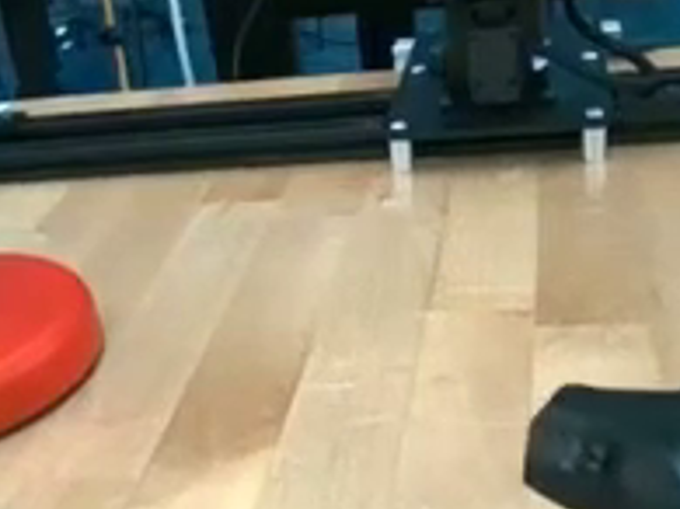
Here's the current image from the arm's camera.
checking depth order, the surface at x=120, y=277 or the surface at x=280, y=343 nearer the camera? The surface at x=280, y=343.
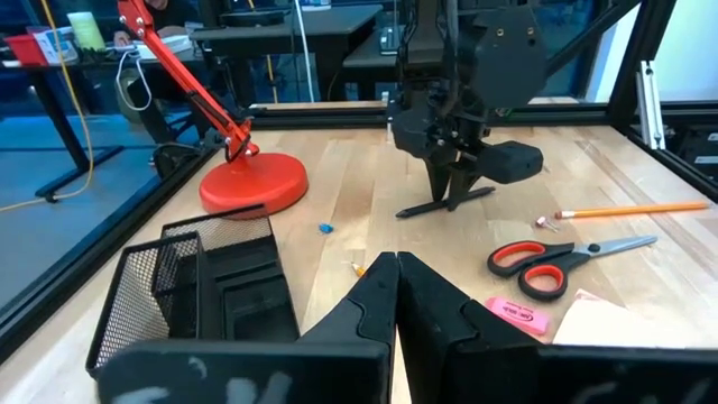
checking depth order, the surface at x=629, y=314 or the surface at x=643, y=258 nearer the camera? The surface at x=629, y=314.
